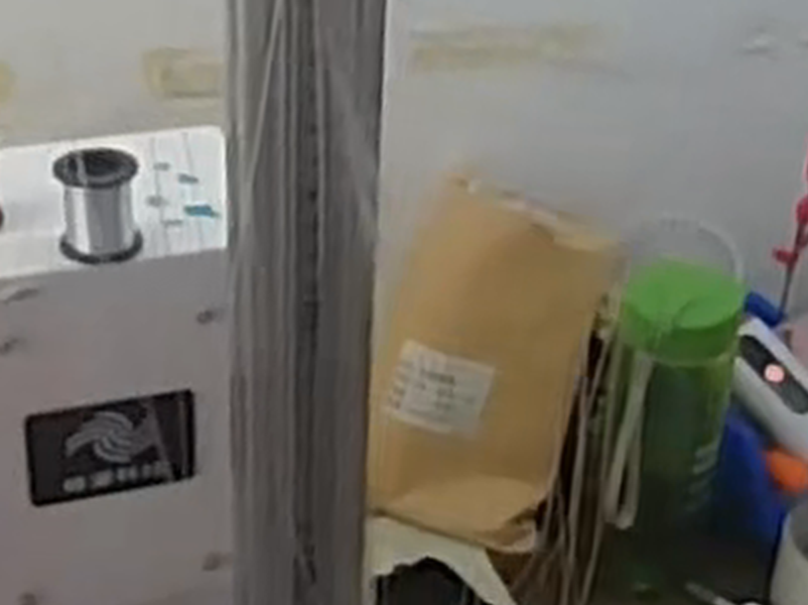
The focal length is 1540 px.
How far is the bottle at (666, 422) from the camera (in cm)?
88.9
